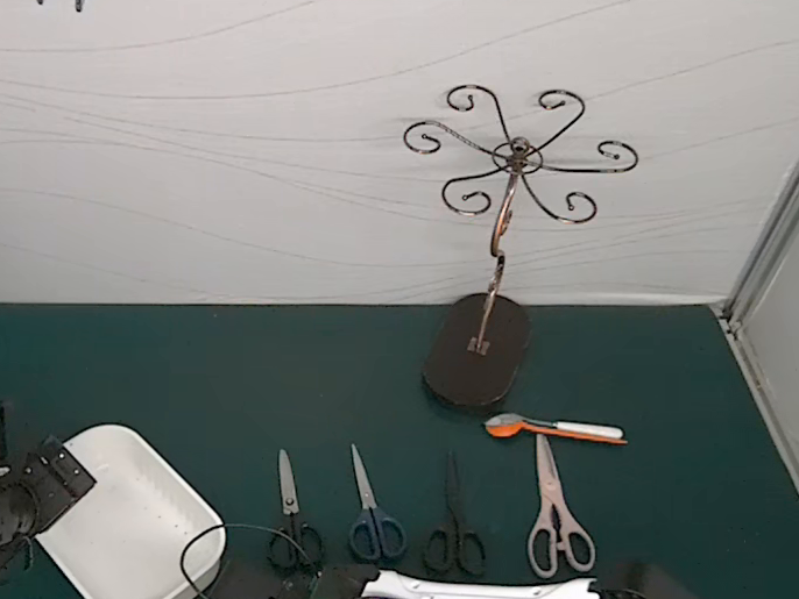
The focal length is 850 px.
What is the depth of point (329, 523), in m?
1.007
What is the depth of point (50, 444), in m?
0.822
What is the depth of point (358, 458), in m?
1.077
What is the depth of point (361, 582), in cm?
64.3
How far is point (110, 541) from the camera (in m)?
0.999
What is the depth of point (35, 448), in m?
0.820
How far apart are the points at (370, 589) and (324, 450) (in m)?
0.458
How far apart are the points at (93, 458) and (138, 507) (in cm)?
7.9
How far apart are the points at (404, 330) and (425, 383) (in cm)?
10.8
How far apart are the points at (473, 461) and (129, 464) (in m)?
0.427
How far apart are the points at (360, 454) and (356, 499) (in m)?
0.069
